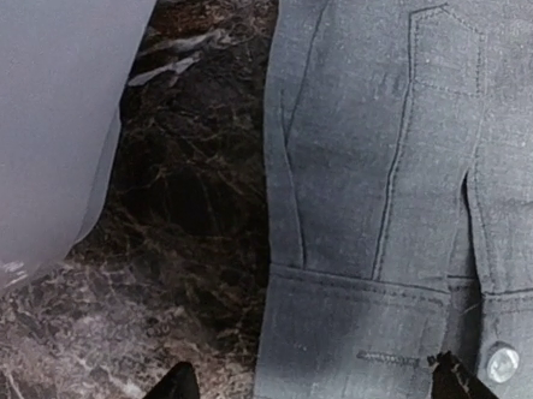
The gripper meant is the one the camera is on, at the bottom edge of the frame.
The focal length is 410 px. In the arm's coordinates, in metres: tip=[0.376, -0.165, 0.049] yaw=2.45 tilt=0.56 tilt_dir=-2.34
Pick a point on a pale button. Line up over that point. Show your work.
Pale button: at (501, 362)
Spot straight below the gripper: (311, 344)
Error right in the picture ≈ 0.066 m
Error up in the picture ≈ -0.013 m
Picture right, in the arm's axes = (cos(yaw), sin(yaw)) = (cos(2.45), sin(2.45)) = (-0.770, 0.638)
Picture up, in the arm's axes = (-sin(yaw), cos(yaw)) = (-0.638, -0.770)
Move = error right × picture right + error up × picture up = 0.066 × (-0.770, 0.638) + (-0.013) × (-0.638, -0.770) = (-0.043, 0.052) m
Target = tip + move = (0.376, -0.165) + (-0.043, 0.052) = (0.333, -0.113) m
Length of the move = √((-0.043)² + 0.052²) = 0.067 m
Already lined up (within 0.02 m)? 0.067 ≥ 0.02, so no
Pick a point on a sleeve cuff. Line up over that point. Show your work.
Sleeve cuff: at (348, 341)
Spot straight below the gripper: (311, 344)
Error right in the picture ≈ 0.012 m
Error up in the picture ≈ 0.001 m
Picture right, in the arm's axes = (cos(yaw), sin(yaw)) = (cos(2.45), sin(2.45)) = (-0.770, 0.638)
Picture up, in the arm's axes = (-sin(yaw), cos(yaw)) = (-0.638, -0.770)
Move = error right × picture right + error up × picture up = 0.012 × (-0.770, 0.638) + 0.001 × (-0.638, -0.770) = (-0.010, 0.007) m
Target = tip + move = (0.376, -0.165) + (-0.010, 0.007) = (0.366, -0.158) m
Length of the move = √((-0.010)² + 0.007²) = 0.012 m
Already lined up (within 0.02 m)? 0.012 < 0.02, so yes
